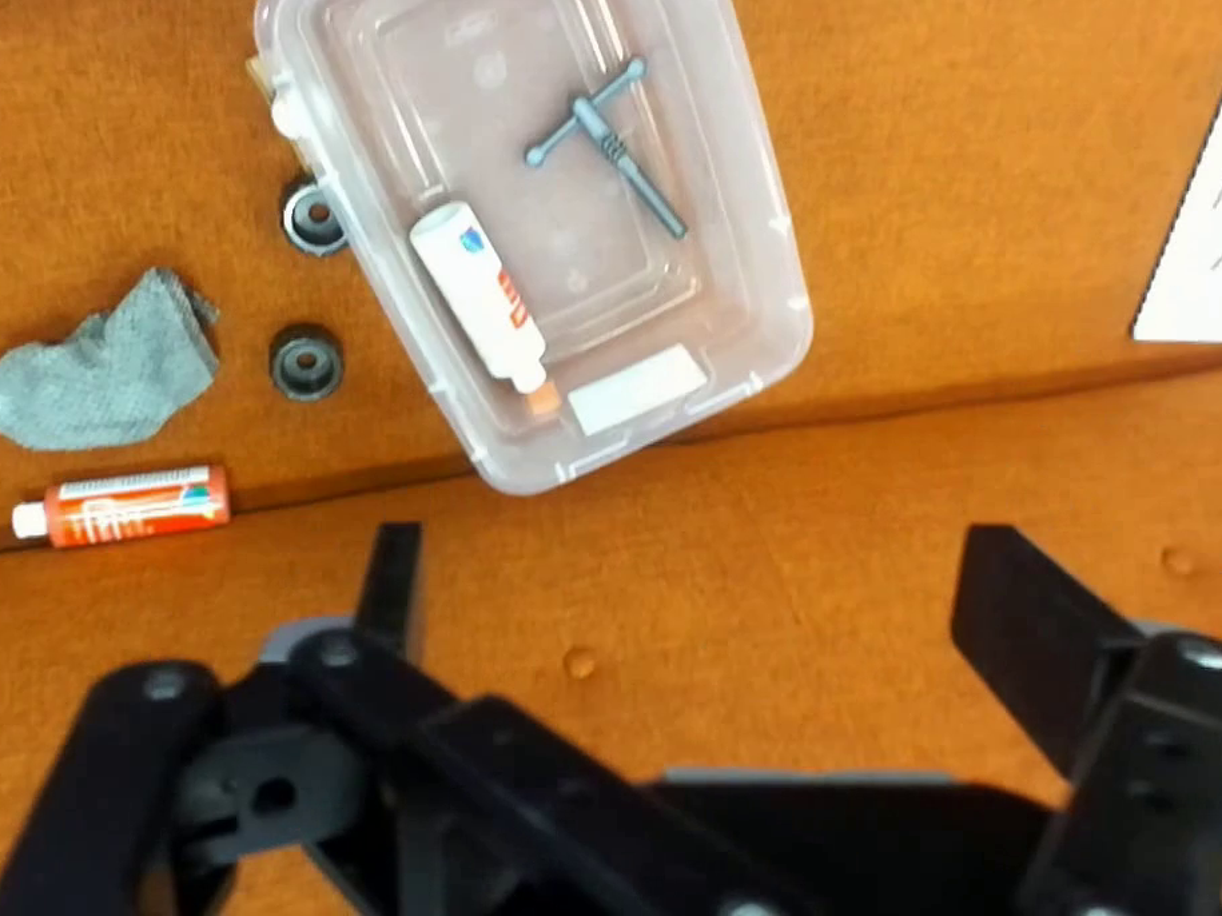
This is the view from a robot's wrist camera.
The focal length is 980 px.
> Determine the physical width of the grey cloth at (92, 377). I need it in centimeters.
~10.2 cm
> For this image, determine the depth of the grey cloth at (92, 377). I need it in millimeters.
~779 mm
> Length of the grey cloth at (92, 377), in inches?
~7.6 in
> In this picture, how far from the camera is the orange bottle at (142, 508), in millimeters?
~834 mm
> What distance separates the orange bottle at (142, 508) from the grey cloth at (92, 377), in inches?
~4.8 in
